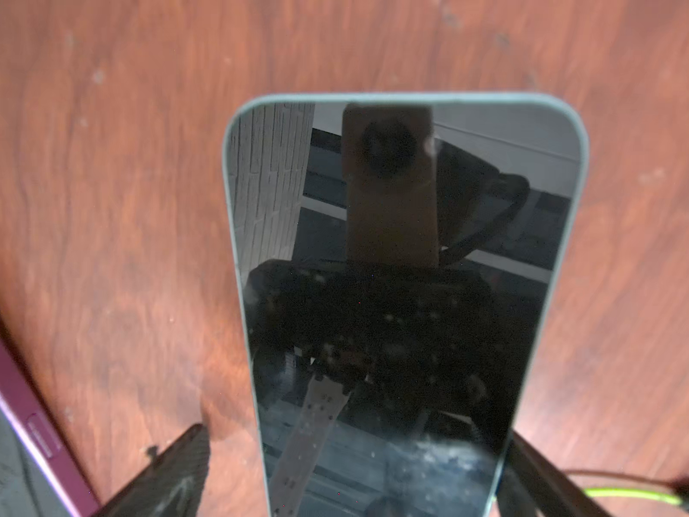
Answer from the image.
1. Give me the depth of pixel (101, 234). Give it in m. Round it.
0.08 metres
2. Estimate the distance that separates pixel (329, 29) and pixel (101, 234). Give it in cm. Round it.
8 centimetres
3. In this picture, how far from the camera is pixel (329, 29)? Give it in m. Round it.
0.06 metres
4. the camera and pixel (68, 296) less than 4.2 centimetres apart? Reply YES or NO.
NO
